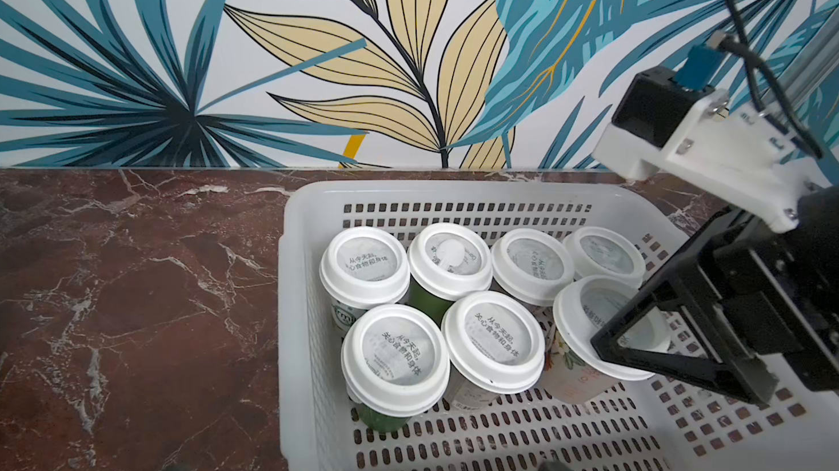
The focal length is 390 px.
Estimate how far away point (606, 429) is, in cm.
32.5
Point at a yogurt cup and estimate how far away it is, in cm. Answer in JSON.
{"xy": [365, 266], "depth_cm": 30.3}
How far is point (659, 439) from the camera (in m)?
0.323
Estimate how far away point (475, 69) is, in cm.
50.3
